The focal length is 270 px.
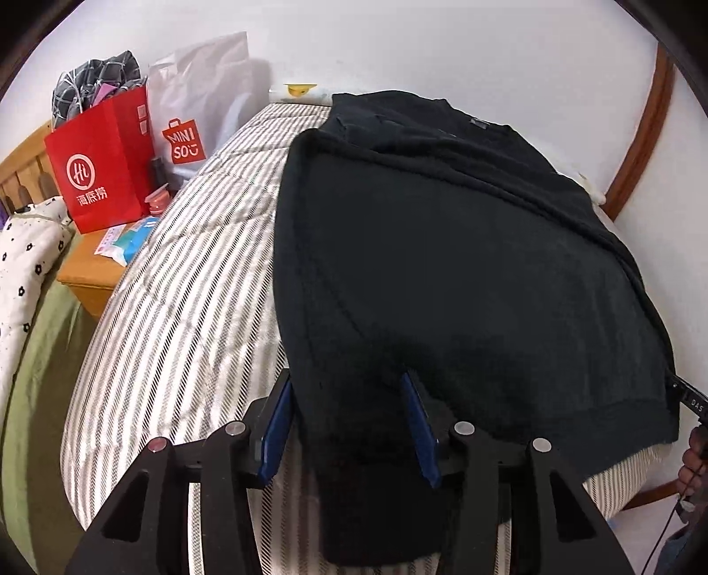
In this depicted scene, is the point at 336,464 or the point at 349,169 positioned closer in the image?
the point at 336,464

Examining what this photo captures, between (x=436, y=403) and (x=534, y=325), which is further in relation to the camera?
(x=534, y=325)

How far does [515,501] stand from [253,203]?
0.782ft

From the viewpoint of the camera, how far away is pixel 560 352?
14.6cm

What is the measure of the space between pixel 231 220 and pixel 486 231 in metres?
0.209

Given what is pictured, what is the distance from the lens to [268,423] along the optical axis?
0.080 meters

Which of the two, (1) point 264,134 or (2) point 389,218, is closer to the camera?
(2) point 389,218

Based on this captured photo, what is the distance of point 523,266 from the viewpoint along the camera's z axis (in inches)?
7.49

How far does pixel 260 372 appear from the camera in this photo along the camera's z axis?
0.395ft

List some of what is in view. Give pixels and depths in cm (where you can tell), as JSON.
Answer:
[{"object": "wooden nightstand", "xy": [89, 274]}, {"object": "white MINISO bag", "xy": [195, 101], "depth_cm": 30.7}, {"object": "red paper bag", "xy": [102, 176]}]

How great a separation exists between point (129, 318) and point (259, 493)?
121 millimetres

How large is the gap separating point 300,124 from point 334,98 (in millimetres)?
107

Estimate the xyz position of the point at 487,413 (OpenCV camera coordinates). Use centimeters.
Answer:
(7.2, 5.6, 12.1)

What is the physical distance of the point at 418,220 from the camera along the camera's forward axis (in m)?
0.199

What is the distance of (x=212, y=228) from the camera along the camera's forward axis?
0.173 m

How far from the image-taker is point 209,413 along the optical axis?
4.10 inches

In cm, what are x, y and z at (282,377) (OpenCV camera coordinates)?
(-2.8, 3.0, 10.9)

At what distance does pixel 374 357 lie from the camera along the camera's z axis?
12.9 cm
